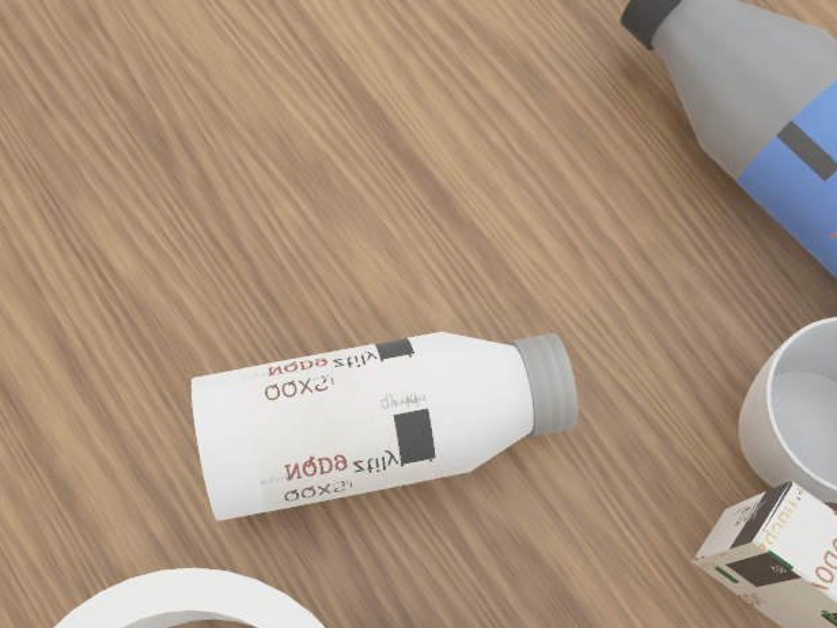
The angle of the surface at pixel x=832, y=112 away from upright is 75°.
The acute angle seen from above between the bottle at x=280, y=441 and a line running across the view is 12°.
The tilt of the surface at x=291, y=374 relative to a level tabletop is 38°.
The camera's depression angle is 71°.
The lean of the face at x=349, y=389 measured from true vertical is 78°.
